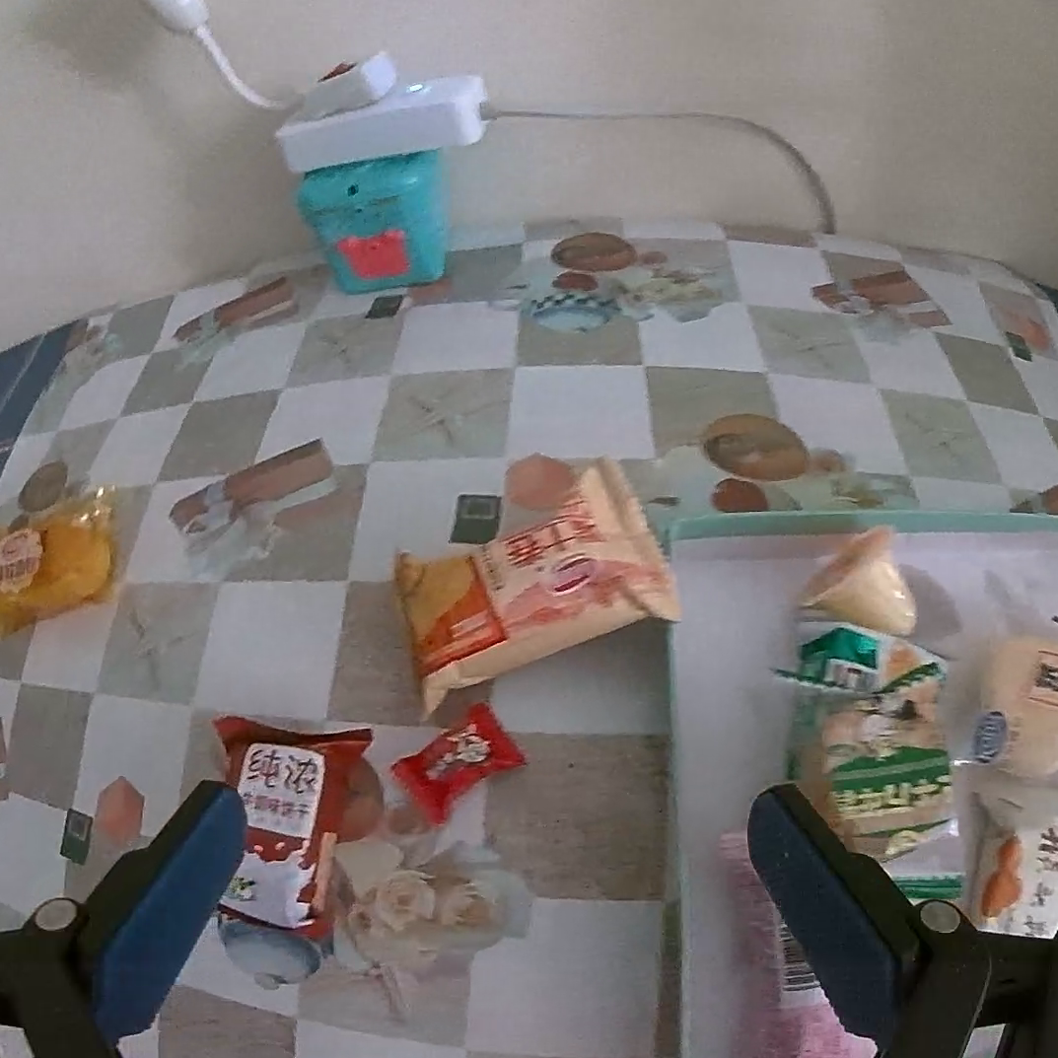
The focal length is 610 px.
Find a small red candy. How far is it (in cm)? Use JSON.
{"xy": [458, 762], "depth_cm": 20.5}
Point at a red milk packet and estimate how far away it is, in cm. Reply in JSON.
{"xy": [285, 816], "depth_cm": 19.6}
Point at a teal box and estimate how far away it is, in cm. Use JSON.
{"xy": [379, 225], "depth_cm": 29.1}
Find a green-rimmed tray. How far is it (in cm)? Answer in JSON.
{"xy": [685, 802], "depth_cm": 20.1}
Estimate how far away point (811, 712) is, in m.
0.177
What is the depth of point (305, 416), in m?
0.304
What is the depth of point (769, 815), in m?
0.094
